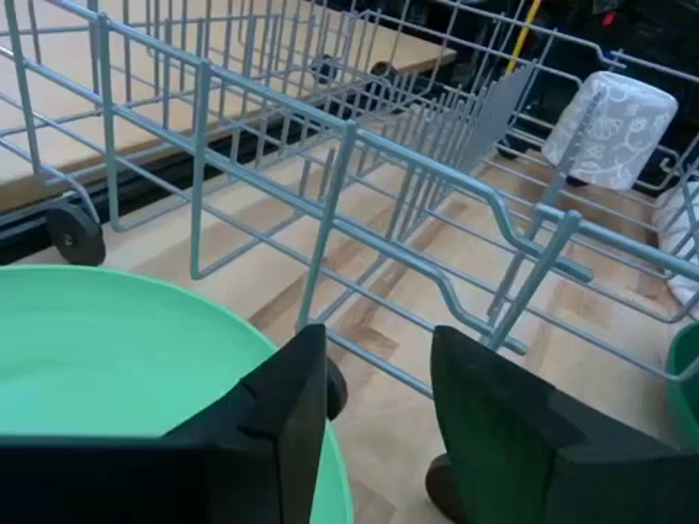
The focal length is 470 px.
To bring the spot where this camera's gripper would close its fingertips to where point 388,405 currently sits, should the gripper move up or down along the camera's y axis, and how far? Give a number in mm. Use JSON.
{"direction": "down", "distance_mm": 61}

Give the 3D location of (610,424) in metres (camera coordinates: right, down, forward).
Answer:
(0.036, 0.022, 0.066)

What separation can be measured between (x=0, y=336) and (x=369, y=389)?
189 millimetres

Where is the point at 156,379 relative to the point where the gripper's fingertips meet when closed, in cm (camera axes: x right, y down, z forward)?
(-9.8, 3.7, 11.3)

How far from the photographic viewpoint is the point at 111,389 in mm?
214

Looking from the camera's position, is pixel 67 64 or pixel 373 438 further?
pixel 67 64

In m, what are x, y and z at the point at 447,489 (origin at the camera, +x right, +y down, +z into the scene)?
(0.045, 0.106, 0.219)

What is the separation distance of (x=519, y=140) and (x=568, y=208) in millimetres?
143

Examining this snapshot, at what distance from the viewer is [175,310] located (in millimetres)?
239

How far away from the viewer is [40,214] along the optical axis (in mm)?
291

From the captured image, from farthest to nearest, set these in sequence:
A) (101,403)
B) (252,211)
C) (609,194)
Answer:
(609,194) → (252,211) → (101,403)

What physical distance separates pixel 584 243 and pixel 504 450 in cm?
44.9

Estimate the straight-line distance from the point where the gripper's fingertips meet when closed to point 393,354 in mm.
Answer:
195

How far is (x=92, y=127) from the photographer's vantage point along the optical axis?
38.6cm

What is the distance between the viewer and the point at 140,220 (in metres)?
0.333

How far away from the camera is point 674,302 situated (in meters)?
0.437

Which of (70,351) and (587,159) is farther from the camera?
(587,159)

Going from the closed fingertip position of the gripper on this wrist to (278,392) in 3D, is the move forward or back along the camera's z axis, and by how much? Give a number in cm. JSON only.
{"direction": "back", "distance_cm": 3.9}

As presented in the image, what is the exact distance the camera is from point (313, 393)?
84 mm

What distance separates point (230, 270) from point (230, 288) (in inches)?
0.73

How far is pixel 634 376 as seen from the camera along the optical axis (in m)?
0.345

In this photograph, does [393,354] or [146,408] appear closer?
[146,408]

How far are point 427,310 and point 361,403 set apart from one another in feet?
0.333

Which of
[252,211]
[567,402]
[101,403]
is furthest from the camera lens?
[252,211]

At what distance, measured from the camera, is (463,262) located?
0.400m

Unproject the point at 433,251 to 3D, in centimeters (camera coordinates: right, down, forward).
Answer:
(7.0, -0.9, 40.2)
